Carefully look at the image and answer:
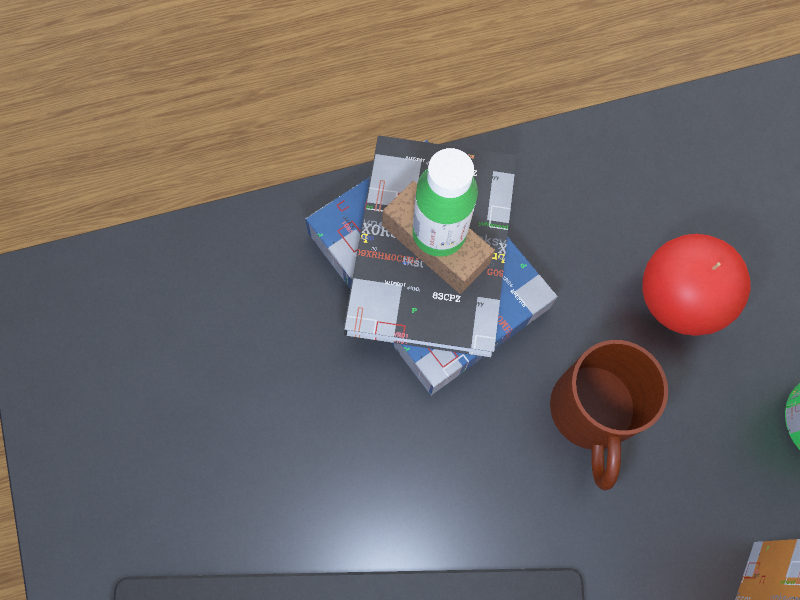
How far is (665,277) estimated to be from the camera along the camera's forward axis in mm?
649

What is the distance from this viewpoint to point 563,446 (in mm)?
668

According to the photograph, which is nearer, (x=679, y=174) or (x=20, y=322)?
(x=20, y=322)

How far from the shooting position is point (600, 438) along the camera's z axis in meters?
0.618

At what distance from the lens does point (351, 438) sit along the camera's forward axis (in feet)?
2.184

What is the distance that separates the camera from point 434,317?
2.115 feet

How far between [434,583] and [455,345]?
0.183 meters

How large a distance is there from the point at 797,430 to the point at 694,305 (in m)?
0.137

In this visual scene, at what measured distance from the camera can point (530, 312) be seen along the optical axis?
0.668 metres

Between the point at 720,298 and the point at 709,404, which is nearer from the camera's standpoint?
the point at 720,298

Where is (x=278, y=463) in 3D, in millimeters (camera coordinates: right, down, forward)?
(-98, 133, 658)

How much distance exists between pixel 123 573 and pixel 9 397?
0.175 m

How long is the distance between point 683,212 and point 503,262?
19.6cm

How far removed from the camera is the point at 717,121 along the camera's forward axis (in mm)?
768

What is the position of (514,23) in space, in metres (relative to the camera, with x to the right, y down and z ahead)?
(0.264, -0.638, 1.873)

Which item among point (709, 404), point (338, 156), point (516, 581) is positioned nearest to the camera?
point (516, 581)

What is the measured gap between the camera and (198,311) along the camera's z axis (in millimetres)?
696

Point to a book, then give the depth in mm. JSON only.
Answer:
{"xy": [409, 285], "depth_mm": 653}
